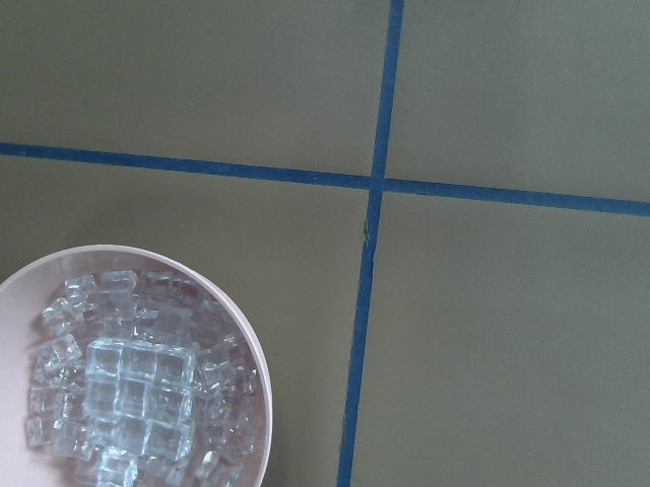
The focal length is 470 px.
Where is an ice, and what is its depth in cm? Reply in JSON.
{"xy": [62, 350], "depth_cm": 32.9}
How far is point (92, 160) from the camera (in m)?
0.381
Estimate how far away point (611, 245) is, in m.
0.346
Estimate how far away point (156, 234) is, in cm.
37.6
